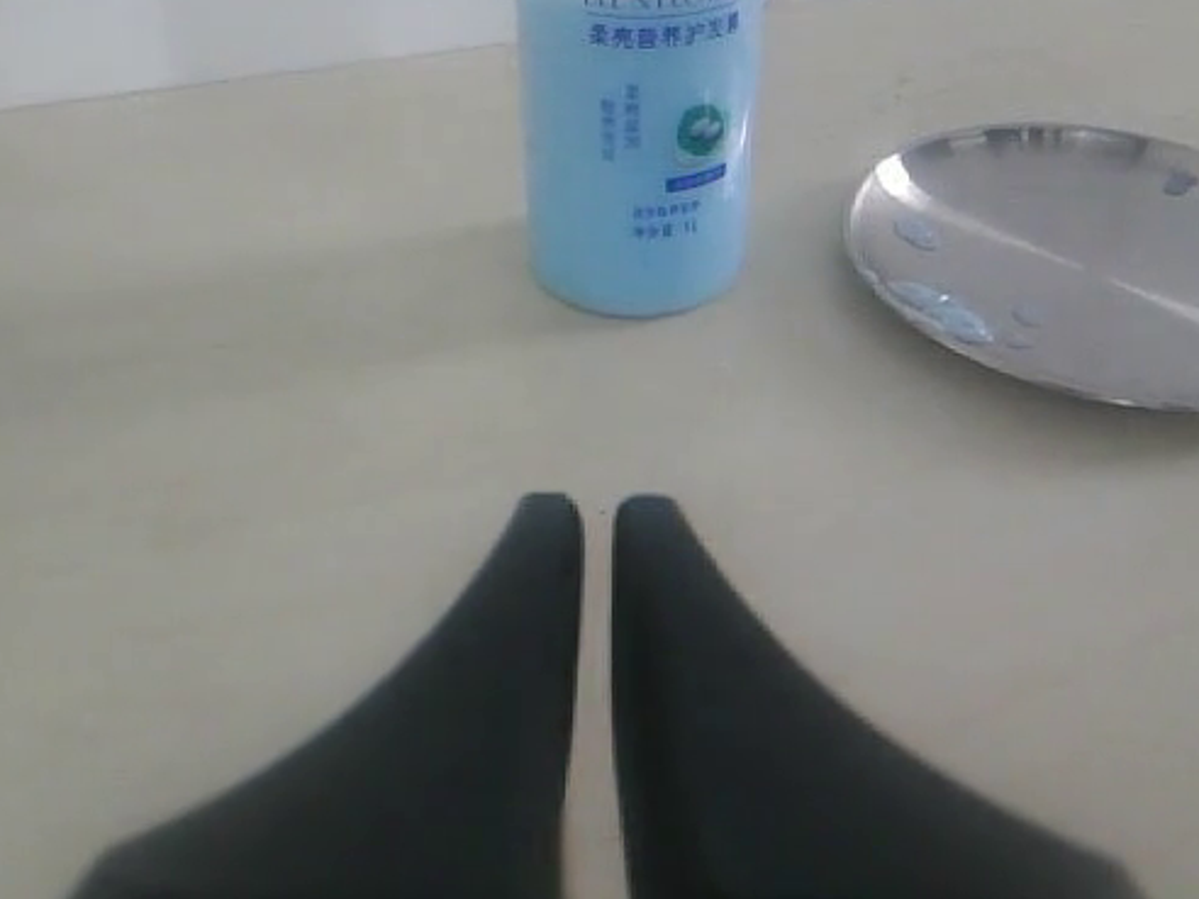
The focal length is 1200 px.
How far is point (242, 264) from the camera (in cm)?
49.4
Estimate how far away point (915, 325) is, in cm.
43.6
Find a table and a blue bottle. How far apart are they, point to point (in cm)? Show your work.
Table: at (135, 408), depth ≈ 41.9 cm
Blue bottle: at (644, 66), depth ≈ 39.8 cm
Gap across the image ≈ 21.0 cm
Depth gap = 41.9 − 39.8 = 2.1 cm
Distance = √(gap across the image² + depth gap²) = √(21.0² + 2.1²) = 21.1 cm
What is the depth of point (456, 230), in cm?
51.4
